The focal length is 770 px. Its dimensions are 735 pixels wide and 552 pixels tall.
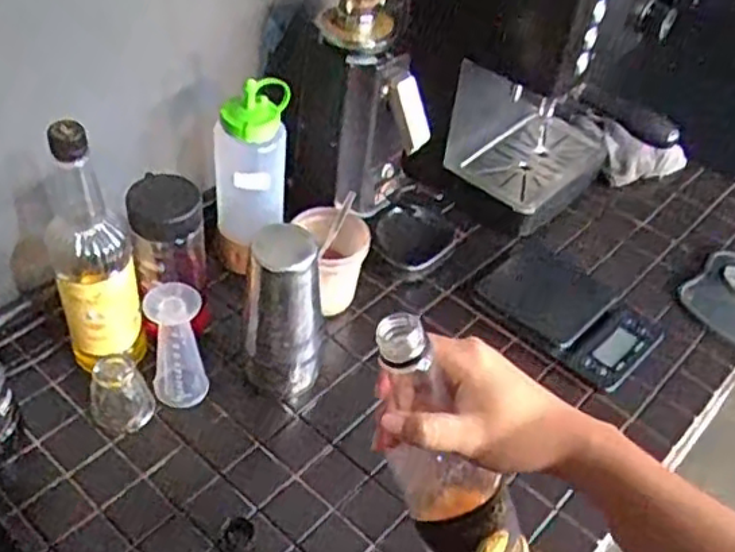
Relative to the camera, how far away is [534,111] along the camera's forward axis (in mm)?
1117

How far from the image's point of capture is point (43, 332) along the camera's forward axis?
2.655ft

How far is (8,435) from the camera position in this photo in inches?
28.61

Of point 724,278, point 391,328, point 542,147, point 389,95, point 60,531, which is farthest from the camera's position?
point 542,147

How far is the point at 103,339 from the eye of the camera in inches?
29.96

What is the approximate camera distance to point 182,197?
741 millimetres

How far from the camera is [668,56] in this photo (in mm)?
1096

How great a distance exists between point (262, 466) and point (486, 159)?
0.552 metres

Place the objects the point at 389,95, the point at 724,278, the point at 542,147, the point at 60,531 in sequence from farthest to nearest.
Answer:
the point at 542,147, the point at 724,278, the point at 389,95, the point at 60,531

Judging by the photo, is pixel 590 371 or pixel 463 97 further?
pixel 463 97

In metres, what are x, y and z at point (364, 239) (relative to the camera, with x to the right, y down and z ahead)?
(-0.003, -0.041, 0.860)

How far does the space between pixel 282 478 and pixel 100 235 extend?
28.5cm

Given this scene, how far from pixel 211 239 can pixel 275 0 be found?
283mm

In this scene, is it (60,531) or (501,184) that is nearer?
(60,531)

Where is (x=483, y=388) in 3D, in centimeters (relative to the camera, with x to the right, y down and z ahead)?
(7.0, 6.8, 46.5)

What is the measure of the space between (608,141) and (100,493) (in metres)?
0.848

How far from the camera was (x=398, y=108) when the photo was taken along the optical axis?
0.868 meters

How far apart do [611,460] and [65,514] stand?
1.600 ft

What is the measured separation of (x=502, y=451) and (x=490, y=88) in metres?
0.731

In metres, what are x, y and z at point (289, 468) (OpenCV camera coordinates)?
(-0.077, 0.190, 0.748)

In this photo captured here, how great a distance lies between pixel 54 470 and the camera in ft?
2.341

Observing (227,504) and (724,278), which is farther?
(724,278)

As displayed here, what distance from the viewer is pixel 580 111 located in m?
1.111
